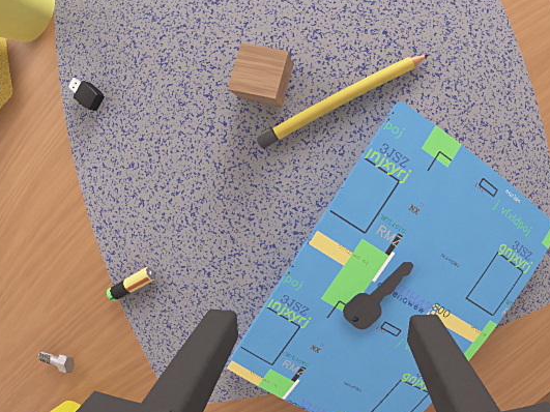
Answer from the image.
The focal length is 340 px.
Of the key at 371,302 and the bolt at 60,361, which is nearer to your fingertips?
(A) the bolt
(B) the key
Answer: B
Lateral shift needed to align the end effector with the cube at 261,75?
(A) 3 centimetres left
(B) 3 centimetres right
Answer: A
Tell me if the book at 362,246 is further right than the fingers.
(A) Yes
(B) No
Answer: A
